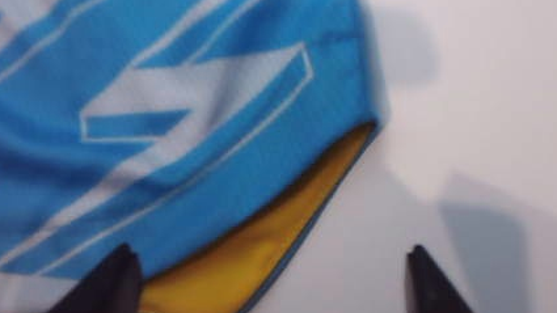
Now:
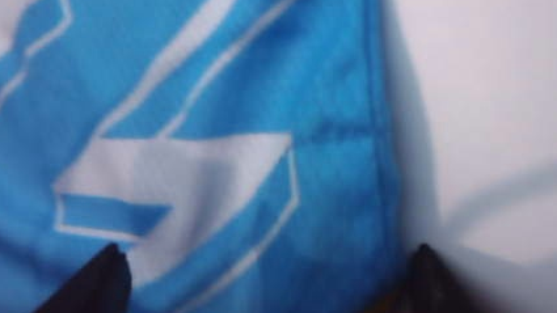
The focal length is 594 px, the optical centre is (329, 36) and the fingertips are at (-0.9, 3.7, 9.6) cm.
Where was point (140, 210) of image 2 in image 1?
[162, 117]
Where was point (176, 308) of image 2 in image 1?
[188, 178]
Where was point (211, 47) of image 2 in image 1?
[233, 2]
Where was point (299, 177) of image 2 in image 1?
[312, 62]
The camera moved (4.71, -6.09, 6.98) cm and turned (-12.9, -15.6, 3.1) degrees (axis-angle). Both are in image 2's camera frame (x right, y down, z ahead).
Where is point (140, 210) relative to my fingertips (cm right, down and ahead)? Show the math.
Match in image 1: (162, 117)
Lens distortion: small
With the camera's turn undone = (162, 117) rotated by (12.9, 15.6, -3.1) degrees = (330, -14)
Shift in y = -14 - 210 = -224 px
Pixels from centre = -14 - 36 = -50 px
Depth = (focal length * move down - pixels from centre * move ahead) / shift = (594 * (-6.09) - (-50) * 6.98) / (-224) = (-3617.46 - (-349)) / (-224) = -3268.46 / (-224) = 14.6 cm
Right of the camera = (x - centre x) * depth / focal length = (140 - 329) * 14.6 / 594 = -4.6 cm
Down from the camera = (y - centre y) * depth / focal length = (210 - 36) * 14.6 / 594 = 4.3 cm
From the fingertips = (right, down, depth) - fingertips = (-4.6, 4.3, 14.6) - (-0.9, 3.7, 9.6) = (-3.7, 0.6, 5.0) cm
Between the fingers? no
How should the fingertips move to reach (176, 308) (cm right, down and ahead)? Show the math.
Match in image 1: (188, 178)
Lens distortion: small
With the camera's turn undone = (188, 178) rotated by (12.9, 15.6, -3.1) degrees = (358, 42)
Shift in y = 42 - 308 = -266 px
Pixels from centre = 42 - 36 = 6 px
Depth = (focal length * move down - pixels from centre * move ahead) / shift = (594 * (-6.09) - 6 * 6.98) / (-266) = (-3617.46 - 41.88) / (-266) = -3659.34 / (-266) = 13.8 cm
Right of the camera = (x - centre x) * depth / focal length = (176 - 329) * 13.8 / 594 = -3.6 cm
Down from the camera = (y - centre y) * depth / focal length = (308 - 36) * 13.8 / 594 = 6.3 cm
From the fingertips = (right, down, depth) - fingertips = (-3.6, 6.3, 13.8) - (-0.9, 3.7, 9.6) = (-2.7, 2.6, 4.2) cm
Between the fingers? no
